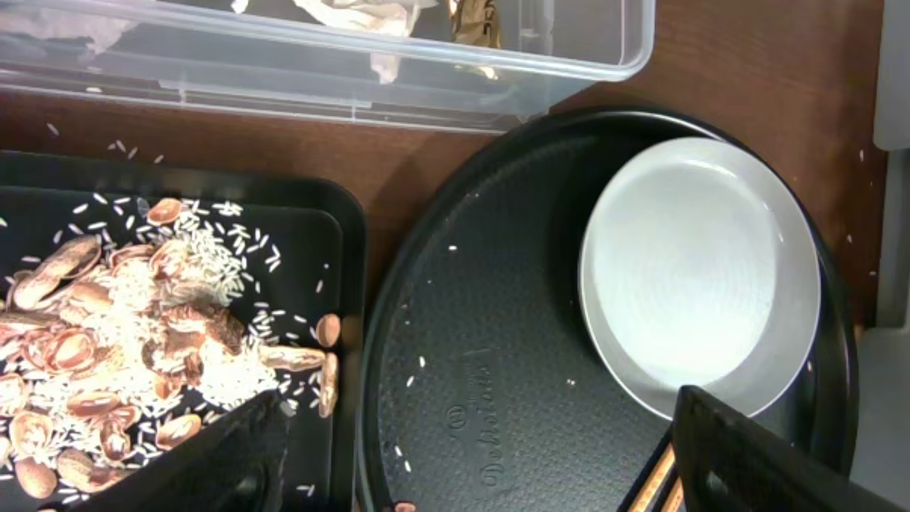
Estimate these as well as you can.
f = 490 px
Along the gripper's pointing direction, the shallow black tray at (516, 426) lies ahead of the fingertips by 0.15 meters.
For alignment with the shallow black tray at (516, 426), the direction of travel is right.
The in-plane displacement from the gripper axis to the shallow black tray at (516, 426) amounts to 0.02 meters to the right and 0.16 meters down.
